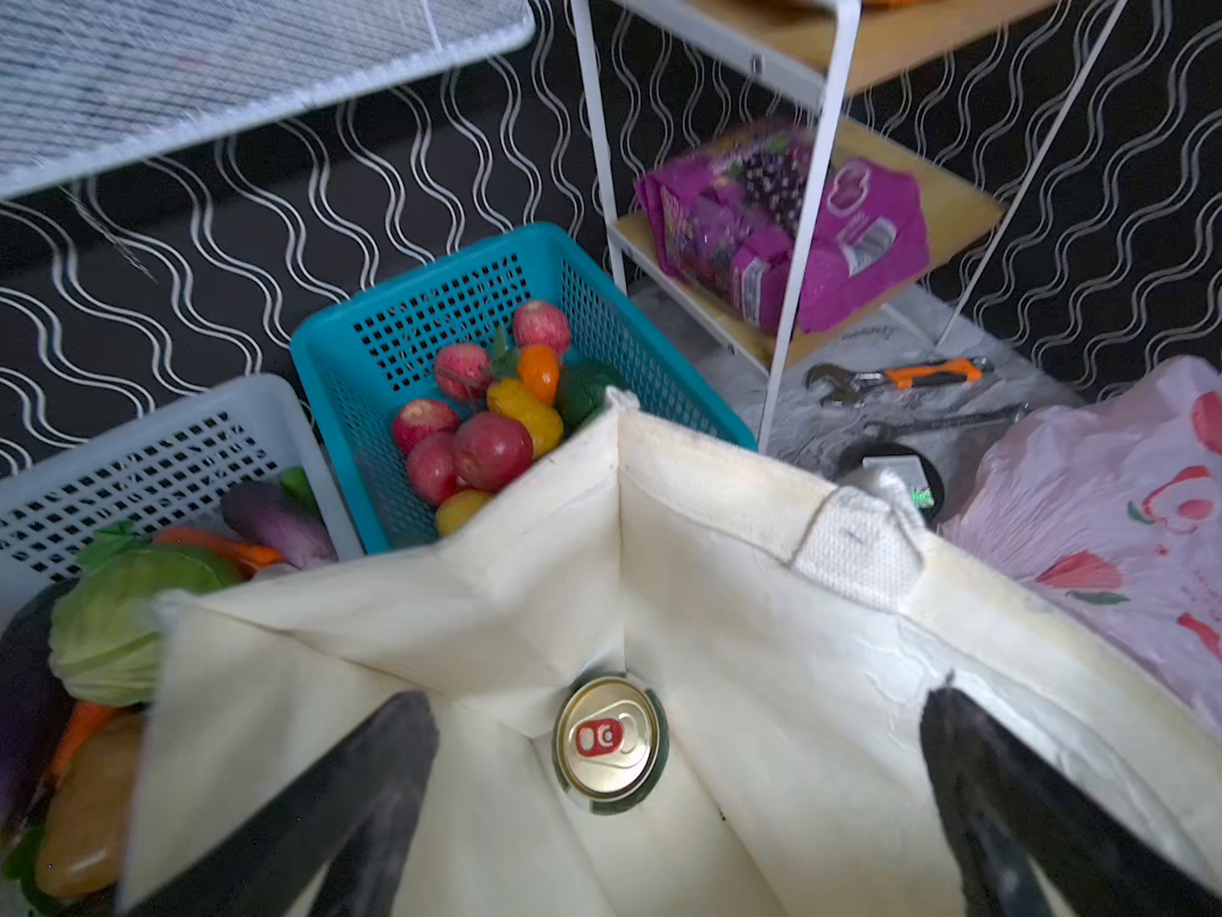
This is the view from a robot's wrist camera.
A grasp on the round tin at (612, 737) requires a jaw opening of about 6.1 cm.
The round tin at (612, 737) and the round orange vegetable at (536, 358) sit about 32.0 cm from each other.
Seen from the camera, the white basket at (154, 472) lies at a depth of 40.6 cm.
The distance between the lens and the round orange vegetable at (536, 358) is 48.7 cm.
